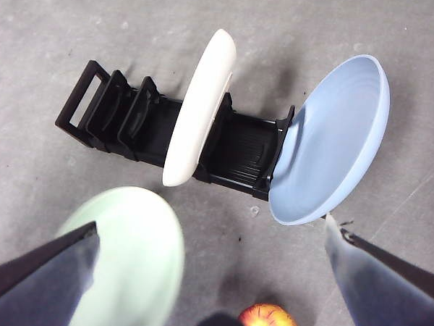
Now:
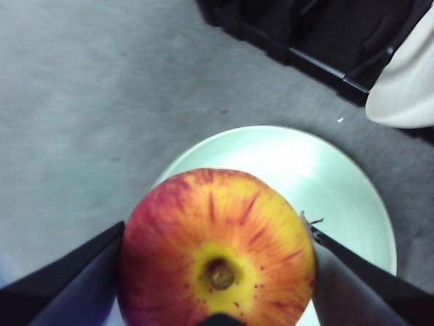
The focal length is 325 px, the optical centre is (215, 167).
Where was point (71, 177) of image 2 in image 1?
hidden
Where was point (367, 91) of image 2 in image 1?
hidden
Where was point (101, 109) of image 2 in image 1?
[29, 218]
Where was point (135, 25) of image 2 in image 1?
[42, 158]
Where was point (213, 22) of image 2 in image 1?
[90, 145]
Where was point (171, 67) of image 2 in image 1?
[70, 179]
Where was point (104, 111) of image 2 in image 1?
[31, 219]
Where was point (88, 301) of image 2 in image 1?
on the gripper
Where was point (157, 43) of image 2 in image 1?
[58, 166]
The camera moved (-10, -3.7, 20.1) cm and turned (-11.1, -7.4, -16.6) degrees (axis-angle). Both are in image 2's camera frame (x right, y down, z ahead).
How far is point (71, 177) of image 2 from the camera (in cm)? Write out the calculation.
Match in image 1: hidden, so can't triangulate
Depth ≈ 34.1 cm
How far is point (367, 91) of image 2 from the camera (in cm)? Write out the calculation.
Match in image 1: hidden, so can't triangulate
Depth ≈ 25.6 cm
